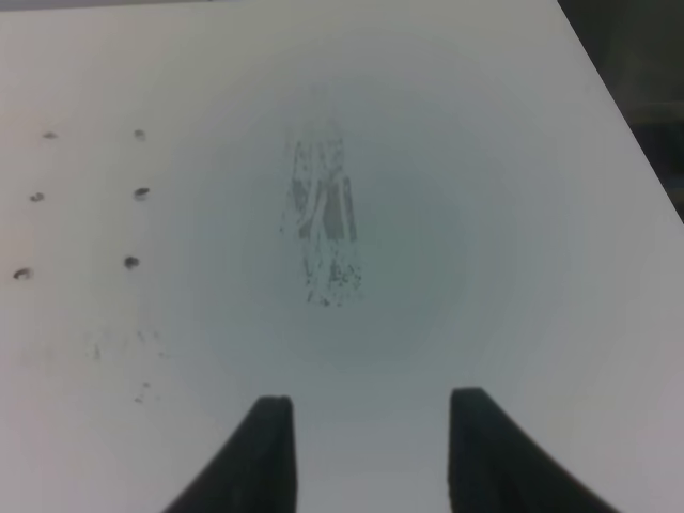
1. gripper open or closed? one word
Open
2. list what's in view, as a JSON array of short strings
["pale flat surface", "grey streaky patch", "small dark spots", "two dark gripper fingers", "dark area past the surface edge"]
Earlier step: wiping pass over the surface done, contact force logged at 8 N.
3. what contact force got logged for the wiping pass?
8 N
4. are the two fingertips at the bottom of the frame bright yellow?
No, they're black.
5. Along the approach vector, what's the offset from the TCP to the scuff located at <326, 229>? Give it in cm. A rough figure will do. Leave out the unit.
35
